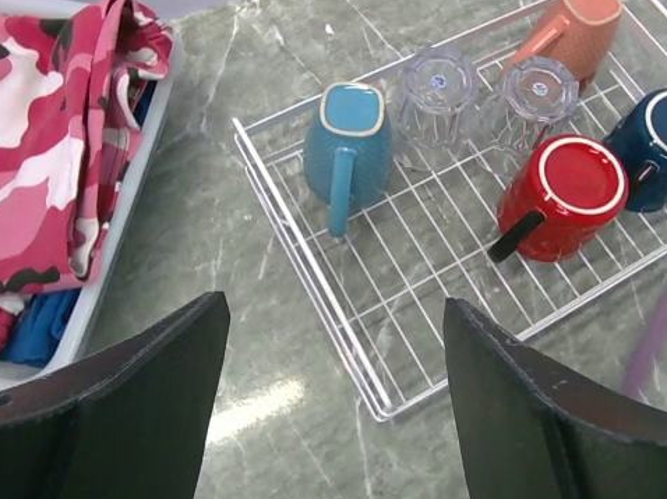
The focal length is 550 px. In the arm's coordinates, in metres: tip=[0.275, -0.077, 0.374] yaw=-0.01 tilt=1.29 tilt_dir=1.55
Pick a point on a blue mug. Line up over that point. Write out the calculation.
Blue mug: pixel (348, 149)
Where the gripper would land: (331, 424)
Gap right in the image ≈ 0.006 m
Gap up in the image ≈ 0.191 m
Image right, in the arm's axes = (cos(yaw), sin(yaw)) = (cos(-0.01), sin(-0.01)) = (1.000, -0.010)
Image up, in the arm's axes = (-sin(yaw), cos(yaw)) = (0.010, 1.000)
Move = gap right * image right + gap up * image up = 0.006 * (1.000, -0.010) + 0.191 * (0.010, 1.000) = (0.008, 0.191) m
Goal = tip + move = (0.275, -0.077) + (0.008, 0.191) = (0.283, 0.114) m
Length of the move = sqrt(0.008^2 + 0.191^2) = 0.191 m
Already lined up (within 0.02 m)? 0.191 >= 0.02, so no
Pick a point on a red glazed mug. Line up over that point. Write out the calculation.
Red glazed mug: pixel (568, 191)
Where the gripper would land: (331, 424)
Gap right in the image ≈ 0.180 m
Gap up in the image ≈ 0.166 m
Image right, in the arm's axes = (cos(yaw), sin(yaw)) = (cos(-0.01), sin(-0.01)) = (1.000, -0.010)
Image up, in the arm's axes = (-sin(yaw), cos(yaw)) = (0.010, 1.000)
Move = gap right * image right + gap up * image up = 0.180 * (1.000, -0.010) + 0.166 * (0.010, 1.000) = (0.182, 0.164) m
Goal = tip + move = (0.275, -0.077) + (0.182, 0.164) = (0.457, 0.087) m
Length of the move = sqrt(0.182^2 + 0.164^2) = 0.245 m
Already lined up (within 0.02 m)? 0.245 >= 0.02, so no
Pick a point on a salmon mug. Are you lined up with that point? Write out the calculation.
Salmon mug: pixel (576, 27)
Where the gripper would land: (331, 424)
Gap right in the image ≈ 0.204 m
Gap up in the image ≈ 0.321 m
Image right, in the arm's axes = (cos(yaw), sin(yaw)) = (cos(-0.01), sin(-0.01)) = (1.000, -0.010)
Image up, in the arm's axes = (-sin(yaw), cos(yaw)) = (0.010, 1.000)
Move = gap right * image right + gap up * image up = 0.204 * (1.000, -0.010) + 0.321 * (0.010, 1.000) = (0.207, 0.319) m
Goal = tip + move = (0.275, -0.077) + (0.207, 0.319) = (0.482, 0.242) m
Length of the move = sqrt(0.207^2 + 0.319^2) = 0.380 m
Lined up (within 0.02 m)? 0.380 >= 0.02, so no
